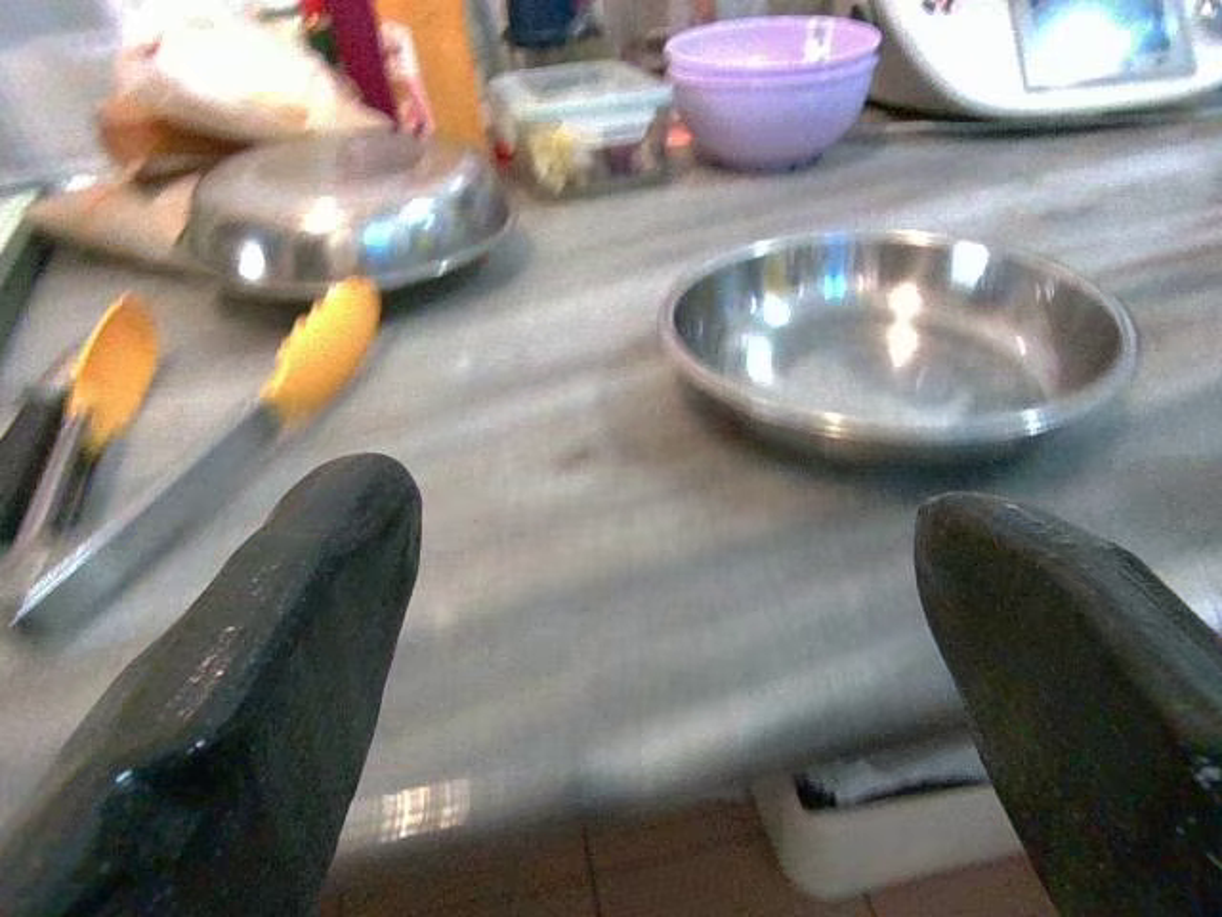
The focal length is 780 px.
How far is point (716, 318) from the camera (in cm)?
29.0
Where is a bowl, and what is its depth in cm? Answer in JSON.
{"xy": [854, 344], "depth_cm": 29.2}
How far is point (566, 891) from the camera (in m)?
0.840
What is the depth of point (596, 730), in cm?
17.5
